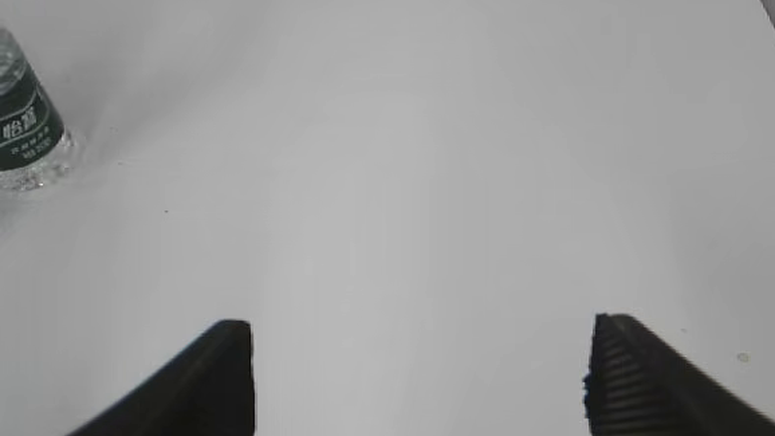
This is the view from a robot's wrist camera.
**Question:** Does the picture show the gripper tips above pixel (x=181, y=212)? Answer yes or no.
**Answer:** No

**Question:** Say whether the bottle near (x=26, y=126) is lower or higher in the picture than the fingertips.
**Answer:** Higher

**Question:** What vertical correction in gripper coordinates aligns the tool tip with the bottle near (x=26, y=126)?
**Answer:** Down by 3.8 cm

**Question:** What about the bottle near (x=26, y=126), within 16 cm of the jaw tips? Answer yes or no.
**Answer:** No

